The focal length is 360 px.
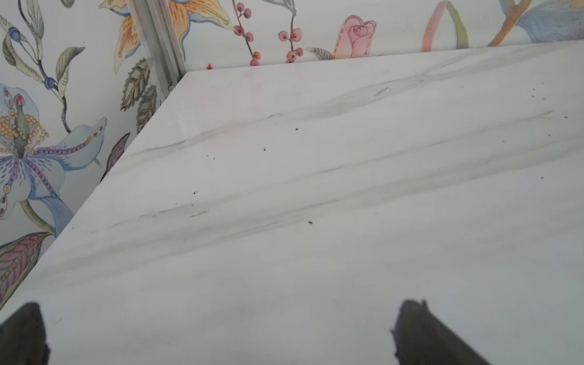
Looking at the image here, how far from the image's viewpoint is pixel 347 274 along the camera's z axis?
245 mm

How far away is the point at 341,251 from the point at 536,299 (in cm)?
10.0

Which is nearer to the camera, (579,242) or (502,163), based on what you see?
(579,242)

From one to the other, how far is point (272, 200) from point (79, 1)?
12.47 inches

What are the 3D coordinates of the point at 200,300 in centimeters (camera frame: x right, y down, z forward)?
(-6.1, 7.0, 23.9)

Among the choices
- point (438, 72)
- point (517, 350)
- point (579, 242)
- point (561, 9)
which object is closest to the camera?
point (517, 350)

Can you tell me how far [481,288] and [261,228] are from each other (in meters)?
0.135

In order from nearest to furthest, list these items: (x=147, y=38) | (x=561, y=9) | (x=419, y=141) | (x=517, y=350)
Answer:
1. (x=517, y=350)
2. (x=419, y=141)
3. (x=561, y=9)
4. (x=147, y=38)

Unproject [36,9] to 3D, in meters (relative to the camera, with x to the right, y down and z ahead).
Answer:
(-0.260, -0.164, 0.302)

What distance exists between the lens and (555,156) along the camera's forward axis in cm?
29.9

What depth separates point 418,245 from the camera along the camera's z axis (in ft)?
0.840

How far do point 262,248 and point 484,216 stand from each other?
0.147 meters

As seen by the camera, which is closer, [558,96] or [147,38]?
[558,96]

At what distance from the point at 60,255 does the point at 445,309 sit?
0.274 metres

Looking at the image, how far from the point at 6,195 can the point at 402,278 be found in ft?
1.104

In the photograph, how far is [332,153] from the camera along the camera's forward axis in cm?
33.0

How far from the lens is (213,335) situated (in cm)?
22.2

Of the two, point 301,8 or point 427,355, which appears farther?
point 301,8

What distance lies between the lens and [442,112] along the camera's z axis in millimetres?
355

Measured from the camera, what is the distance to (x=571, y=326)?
0.216 metres

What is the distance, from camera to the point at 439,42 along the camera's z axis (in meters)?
0.471

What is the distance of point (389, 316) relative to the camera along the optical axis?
22.5 centimetres

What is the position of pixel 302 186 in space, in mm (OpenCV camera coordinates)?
(6, 1, 303)
